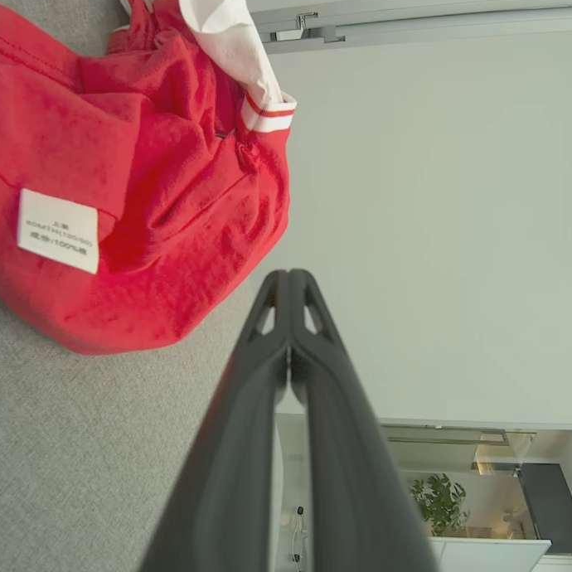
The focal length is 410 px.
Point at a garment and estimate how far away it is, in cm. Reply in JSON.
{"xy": [108, 191], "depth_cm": 14.5}
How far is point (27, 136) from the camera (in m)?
0.130
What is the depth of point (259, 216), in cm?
23.0
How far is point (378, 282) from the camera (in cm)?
84.9
